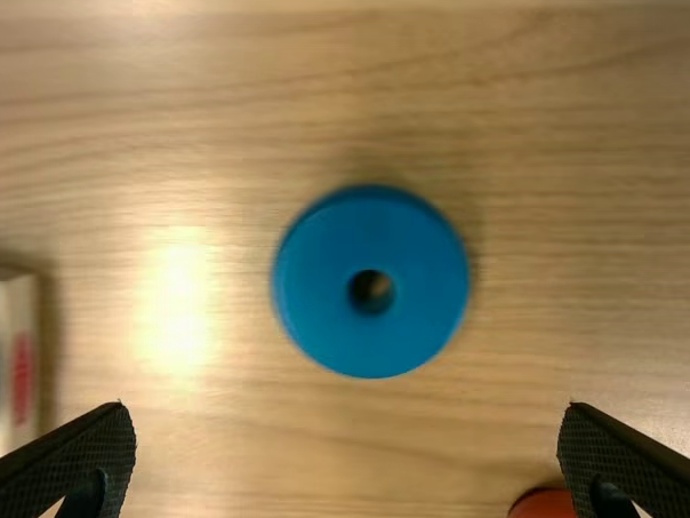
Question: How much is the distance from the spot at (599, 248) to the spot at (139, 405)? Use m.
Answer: ~0.190m

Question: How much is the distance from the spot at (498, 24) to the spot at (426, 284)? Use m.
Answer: ~0.087m

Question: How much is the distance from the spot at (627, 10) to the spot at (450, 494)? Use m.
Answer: ~0.191m

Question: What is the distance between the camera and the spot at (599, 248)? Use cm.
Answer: Looks like 15.9cm.

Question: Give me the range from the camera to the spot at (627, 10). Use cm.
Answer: I'd say 14.0cm.

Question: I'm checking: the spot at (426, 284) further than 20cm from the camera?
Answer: no

